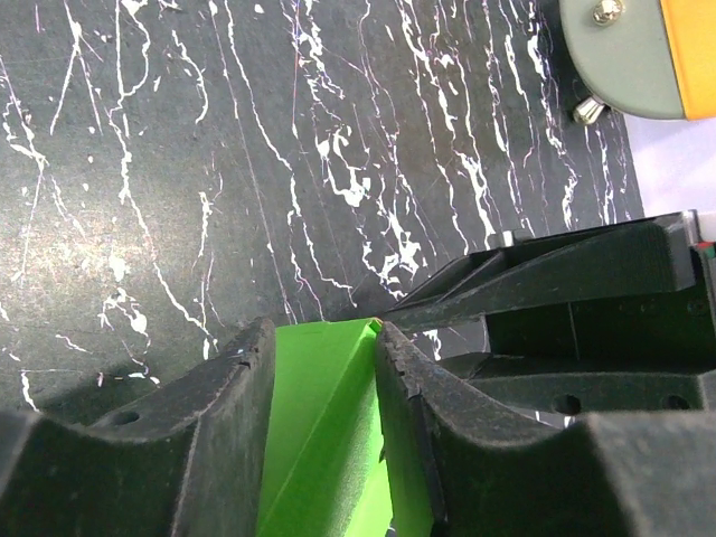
3D distance between the spot at pixel (x=289, y=27) and the spot at pixel (x=341, y=225): 10.5 cm
straight-line distance the spot at pixel (x=646, y=322) to the spot at pixel (x=244, y=399): 14.5 cm
sensor-to-spot at pixel (x=477, y=420) distance: 7.5 cm
nearest pick (the spot at pixel (x=254, y=297), the spot at pixel (x=244, y=399)): The spot at pixel (x=244, y=399)
